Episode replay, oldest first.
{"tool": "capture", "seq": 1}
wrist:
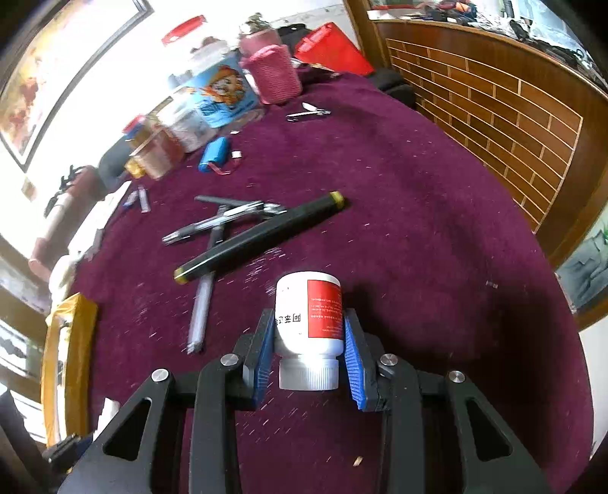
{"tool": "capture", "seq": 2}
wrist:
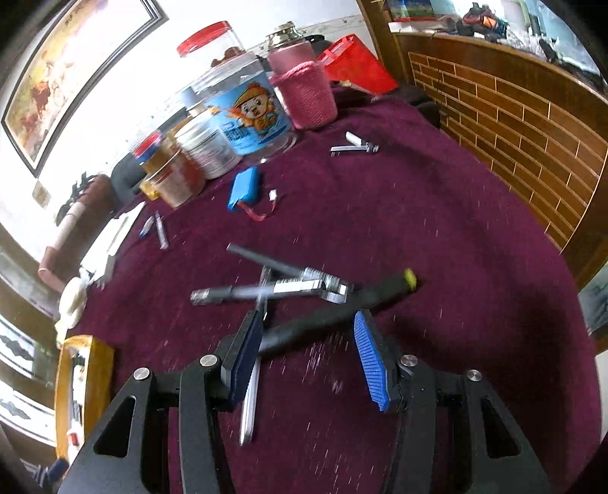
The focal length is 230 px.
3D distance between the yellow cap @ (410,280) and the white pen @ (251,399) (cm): 13.8
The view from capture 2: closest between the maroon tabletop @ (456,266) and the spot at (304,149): maroon tabletop @ (456,266)
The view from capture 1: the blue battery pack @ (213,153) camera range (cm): 29.5
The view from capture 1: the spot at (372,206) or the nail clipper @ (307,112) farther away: nail clipper @ (307,112)
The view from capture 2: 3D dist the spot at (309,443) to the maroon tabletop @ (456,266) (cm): 15.3
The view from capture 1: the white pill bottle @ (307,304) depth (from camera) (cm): 10.3
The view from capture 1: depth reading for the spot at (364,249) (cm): 15.4
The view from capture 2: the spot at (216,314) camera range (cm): 20.1
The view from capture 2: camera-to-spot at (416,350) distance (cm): 12.4
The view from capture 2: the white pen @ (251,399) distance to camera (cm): 14.0
